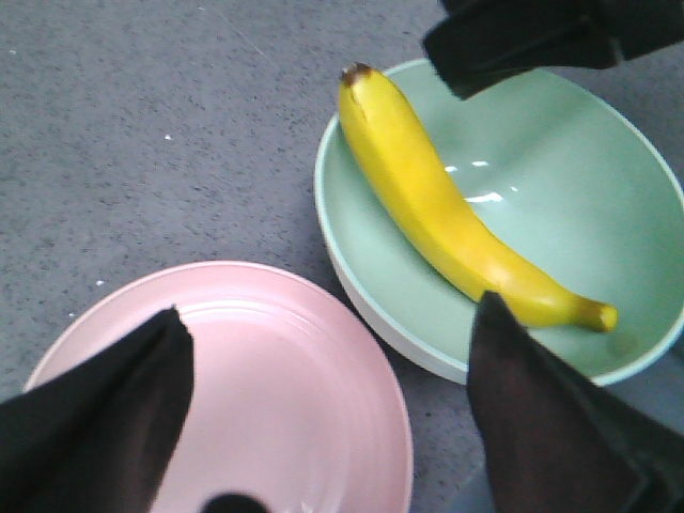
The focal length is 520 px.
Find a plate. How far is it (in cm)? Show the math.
Position in the image: (297, 419)
Edges: (219, 262), (219, 493)
Span in the image = 493 - 262 = 231 px
True span ≈ 12.1 cm
Depth = focal length · true span / span in the image = 520 · 12.1 / 231 = 27.2 cm
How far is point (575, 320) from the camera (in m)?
0.286
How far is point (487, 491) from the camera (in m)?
0.285
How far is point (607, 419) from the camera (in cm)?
7.4
